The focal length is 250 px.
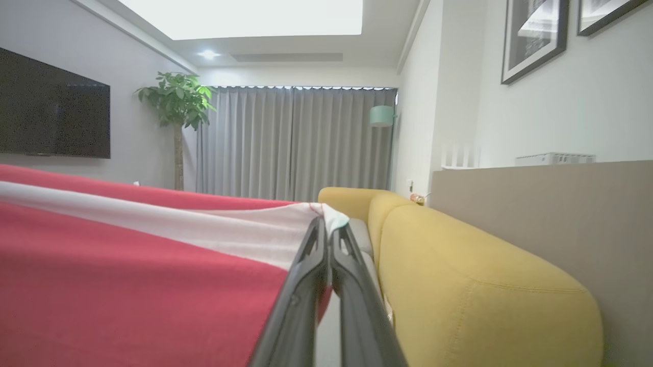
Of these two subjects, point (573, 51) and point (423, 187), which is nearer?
point (573, 51)

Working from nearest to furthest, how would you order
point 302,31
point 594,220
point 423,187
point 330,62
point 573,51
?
point 594,220
point 573,51
point 423,187
point 302,31
point 330,62

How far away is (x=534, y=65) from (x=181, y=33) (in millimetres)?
3388

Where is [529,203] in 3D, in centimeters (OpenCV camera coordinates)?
(58.9, -0.1, 71.7)

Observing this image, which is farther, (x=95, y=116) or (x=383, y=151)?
(x=383, y=151)

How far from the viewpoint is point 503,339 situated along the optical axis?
433 millimetres

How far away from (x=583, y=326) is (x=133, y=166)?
12.195 ft

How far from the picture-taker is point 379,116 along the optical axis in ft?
10.259

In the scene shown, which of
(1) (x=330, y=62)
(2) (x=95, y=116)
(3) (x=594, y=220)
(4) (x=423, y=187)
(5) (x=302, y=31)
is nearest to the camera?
(3) (x=594, y=220)

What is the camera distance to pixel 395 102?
3.694 m

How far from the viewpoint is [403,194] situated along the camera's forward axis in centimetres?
265.2

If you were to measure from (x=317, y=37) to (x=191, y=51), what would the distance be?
1.782 metres

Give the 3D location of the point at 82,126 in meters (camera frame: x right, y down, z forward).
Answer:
(-2.214, -0.699, 2.189)

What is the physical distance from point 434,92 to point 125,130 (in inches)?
123.91

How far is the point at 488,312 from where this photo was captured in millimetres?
446

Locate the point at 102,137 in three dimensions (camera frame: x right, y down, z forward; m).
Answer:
(-2.193, -0.649, 2.384)

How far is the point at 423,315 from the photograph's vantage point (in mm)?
595

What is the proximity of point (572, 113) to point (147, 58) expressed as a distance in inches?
154.66

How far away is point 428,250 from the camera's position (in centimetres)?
71.0

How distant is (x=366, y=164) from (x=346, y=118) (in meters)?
0.763

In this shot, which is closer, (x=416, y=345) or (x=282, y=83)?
(x=416, y=345)

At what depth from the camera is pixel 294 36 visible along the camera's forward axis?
9.723 feet

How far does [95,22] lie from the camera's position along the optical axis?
2.250m
